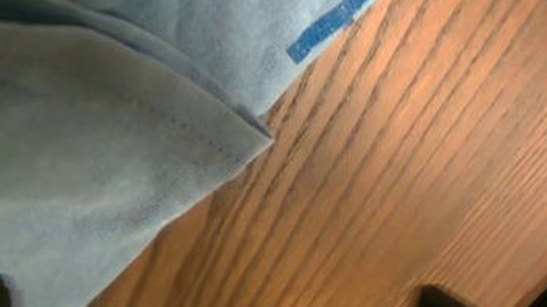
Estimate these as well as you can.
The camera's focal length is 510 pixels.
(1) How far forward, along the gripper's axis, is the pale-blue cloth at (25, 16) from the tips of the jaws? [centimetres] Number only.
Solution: 2.3
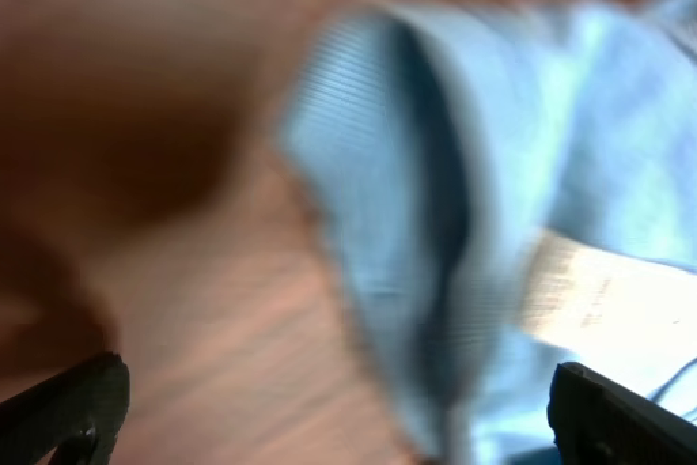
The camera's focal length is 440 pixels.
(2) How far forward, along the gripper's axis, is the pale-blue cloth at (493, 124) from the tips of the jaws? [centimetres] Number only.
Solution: 5.0
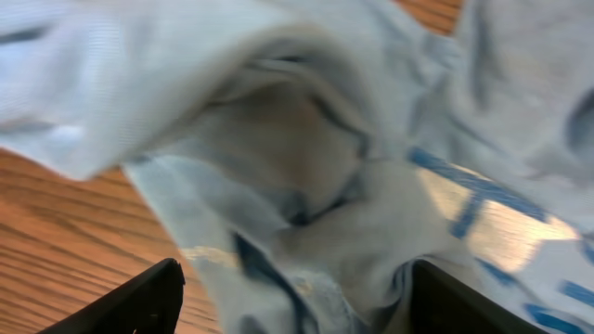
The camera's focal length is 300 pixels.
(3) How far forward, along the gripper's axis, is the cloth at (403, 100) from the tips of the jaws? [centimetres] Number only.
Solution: 6.6
